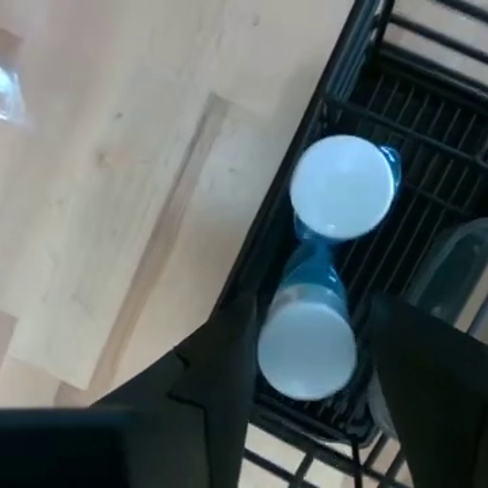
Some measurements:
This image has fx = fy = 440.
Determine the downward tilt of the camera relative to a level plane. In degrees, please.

around 79°

